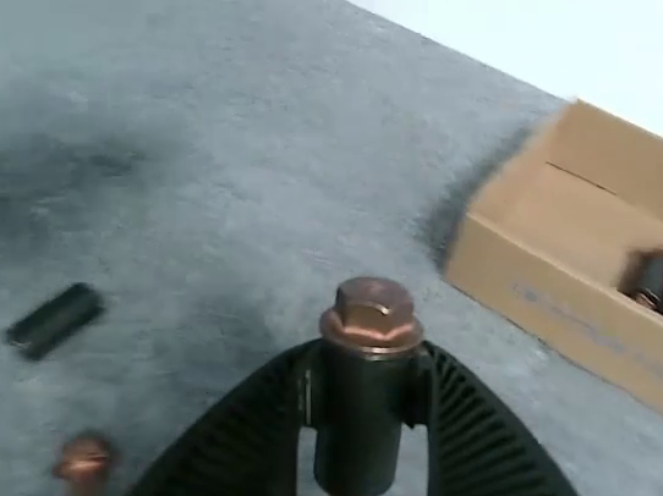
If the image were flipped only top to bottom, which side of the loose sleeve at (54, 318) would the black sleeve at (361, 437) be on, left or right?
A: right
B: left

A

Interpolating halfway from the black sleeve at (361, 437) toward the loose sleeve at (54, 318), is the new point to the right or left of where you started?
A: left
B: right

A

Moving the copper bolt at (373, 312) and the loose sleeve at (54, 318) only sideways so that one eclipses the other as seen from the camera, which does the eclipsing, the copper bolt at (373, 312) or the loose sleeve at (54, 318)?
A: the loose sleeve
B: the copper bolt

B

